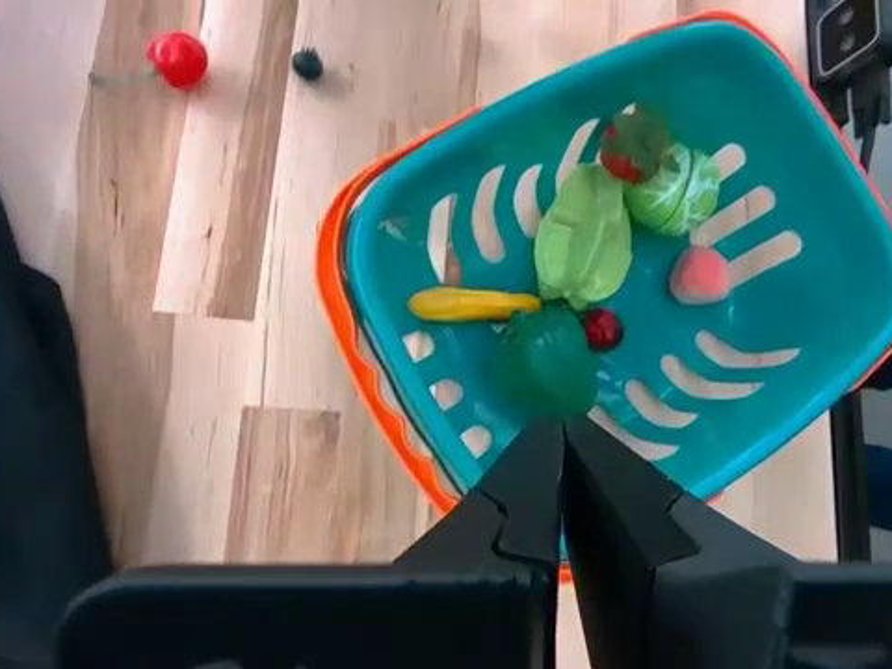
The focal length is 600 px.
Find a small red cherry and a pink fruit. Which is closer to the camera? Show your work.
Small red cherry: pixel (179, 56), depth ≈ 28.1 cm
Pink fruit: pixel (699, 281), depth ≈ 31.4 cm
Compare the depths: 28.1 < 31.4
Closer: small red cherry
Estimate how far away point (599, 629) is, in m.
0.080
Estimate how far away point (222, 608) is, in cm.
3.5
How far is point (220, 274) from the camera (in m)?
0.284
